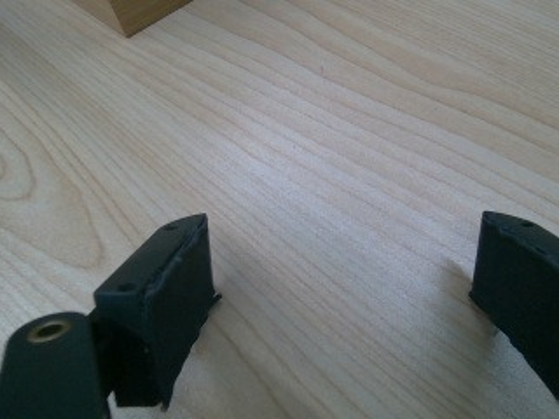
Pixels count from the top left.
Prompt: Estimate how far from the lens pixel x=470, y=231 is. Use m. Tell me briefly.
Response: Approximately 0.108 meters.

Prompt: Camera distance of pixel x=262, y=255? Use m. Tell me briefly.
Response: Pixel x=262, y=255 sits about 0.110 meters away.

Prompt: camera to pixel x=189, y=227 distance pls
Use m. Tell me briefly.
Response: Close to 0.083 meters.

